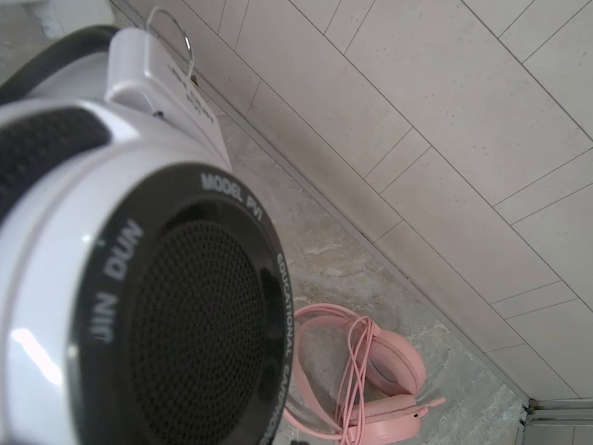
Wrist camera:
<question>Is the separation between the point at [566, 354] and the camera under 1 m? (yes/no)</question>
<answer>Yes.</answer>
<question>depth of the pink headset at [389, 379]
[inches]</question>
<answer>Somewhere near 18.3 in.</answer>
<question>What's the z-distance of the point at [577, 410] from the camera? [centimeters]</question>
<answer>Looks like 60.1 cm.</answer>
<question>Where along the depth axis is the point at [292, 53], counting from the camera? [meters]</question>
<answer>It's about 0.556 m away.</answer>
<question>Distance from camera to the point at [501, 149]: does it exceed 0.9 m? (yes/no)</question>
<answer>No.</answer>
